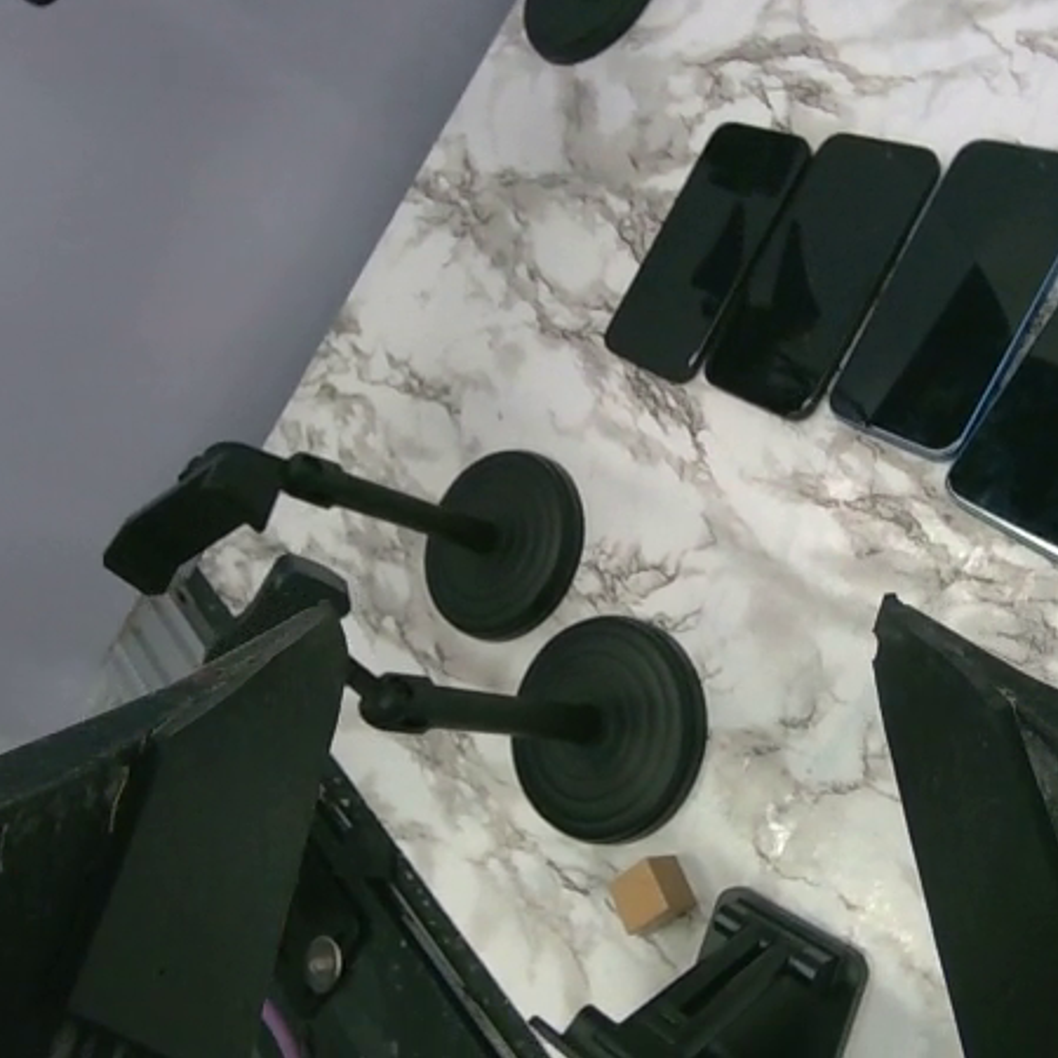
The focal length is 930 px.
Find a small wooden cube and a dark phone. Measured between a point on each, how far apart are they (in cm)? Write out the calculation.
Small wooden cube: at (652, 892), depth ~ 40.6 cm
Dark phone: at (746, 170), depth ~ 50.7 cm
Gap across the image ~ 35.9 cm
Depth gap = 50.7 - 40.6 = 10.1 cm
Total distance = sqrt(gap across the image**2 + depth gap**2) = sqrt(35.9**2 + 10.1**2) = 37.3 cm
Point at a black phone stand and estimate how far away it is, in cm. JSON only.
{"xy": [772, 990], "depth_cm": 35.3}
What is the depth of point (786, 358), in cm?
46.1
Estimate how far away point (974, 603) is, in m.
0.385
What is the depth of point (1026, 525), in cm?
37.4
